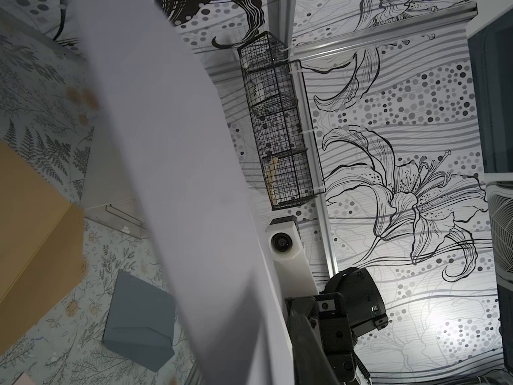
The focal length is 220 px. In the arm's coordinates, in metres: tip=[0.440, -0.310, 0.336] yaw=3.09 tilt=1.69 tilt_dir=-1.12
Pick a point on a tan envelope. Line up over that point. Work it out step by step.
Tan envelope: pixel (7, 233)
Spot straight below the gripper: left of the image
Gap right in the image: about -0.098 m (measured in the arm's xy plane; from this camera angle, the point appears right of the landing spot)
Gap up in the image: about 0.173 m
Image right, in the arm's axes = (cos(yaw), sin(yaw)) = (cos(3.09), sin(3.09)) = (-0.999, 0.052)
Image up, in the arm's axes = (-sin(yaw), cos(yaw)) = (-0.052, -0.999)
Move = gap right * image right + gap up * image up = -0.098 * (-0.999, 0.052) + 0.173 * (-0.052, -0.999) = (0.089, -0.178) m
Target = tip + move = (0.440, -0.310) + (0.089, -0.178) = (0.529, -0.488) m
Length of the move = sqrt(0.089^2 + (-0.178)^2) = 0.199 m
Lined up already (within 0.02 m)? 0.199 >= 0.02, so no
